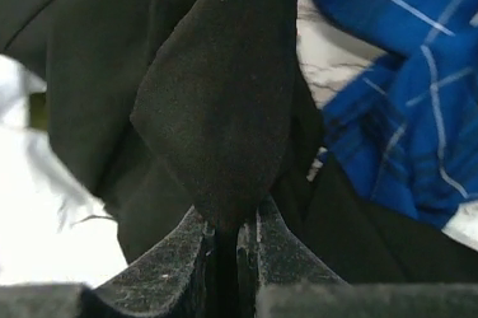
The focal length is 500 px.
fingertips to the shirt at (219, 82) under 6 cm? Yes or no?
Yes
